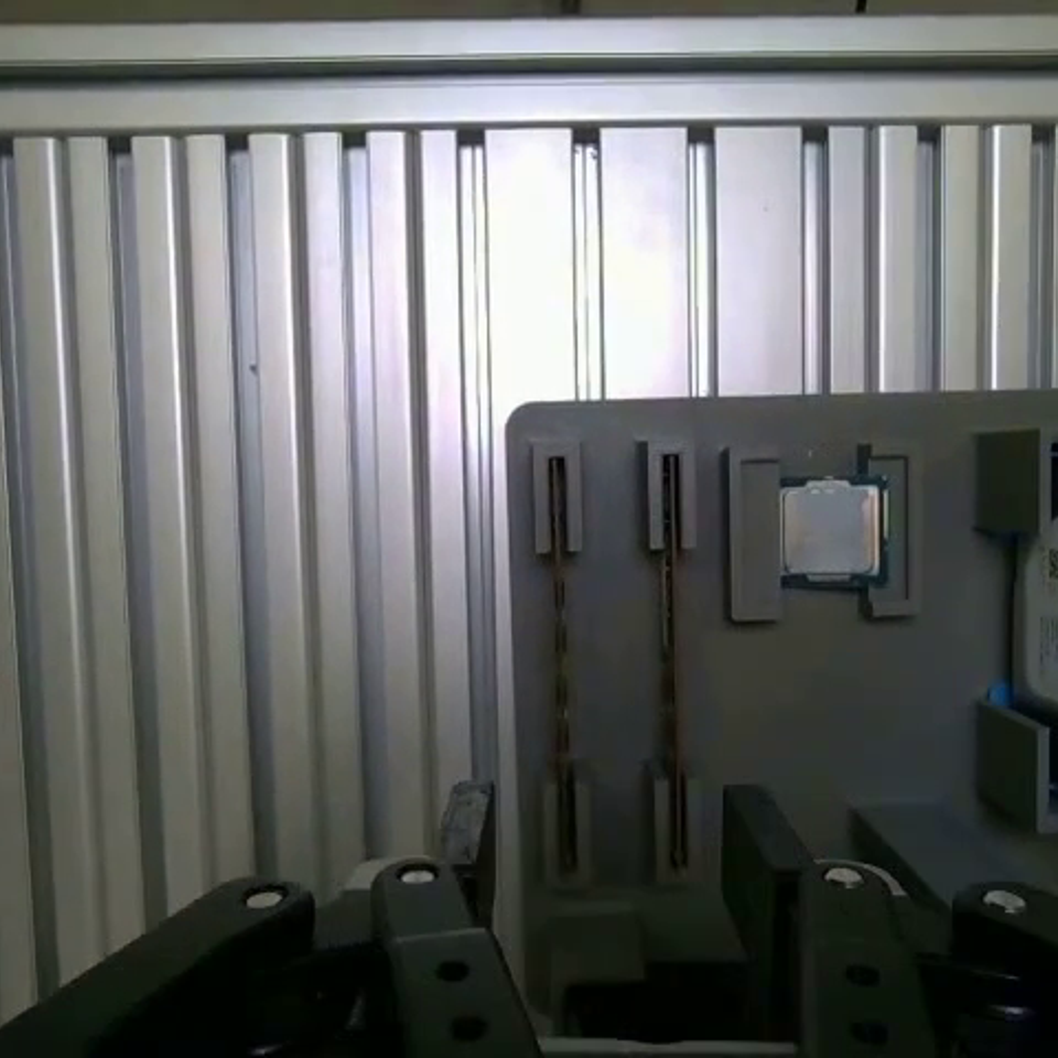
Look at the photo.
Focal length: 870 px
Query: For the grey holder at 812,730 to reach the processor chip, which vertical direction in the image does it need to move?
Result: Up
Query: Is the processor chip too wide for a parallel gripper with a 0.02 m stroke? (Y/N)
Result: Y
